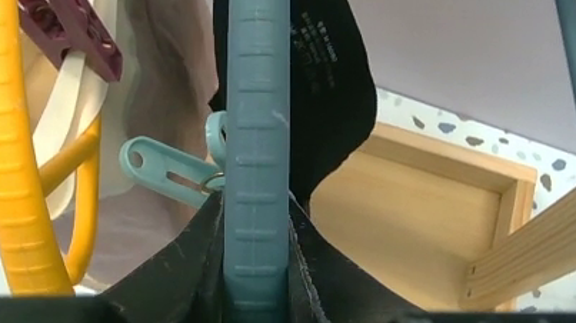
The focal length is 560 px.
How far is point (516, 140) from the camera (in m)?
0.604
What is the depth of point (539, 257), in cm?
38.1
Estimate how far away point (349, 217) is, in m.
0.567
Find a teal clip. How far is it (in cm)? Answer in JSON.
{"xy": [150, 163], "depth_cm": 15.6}
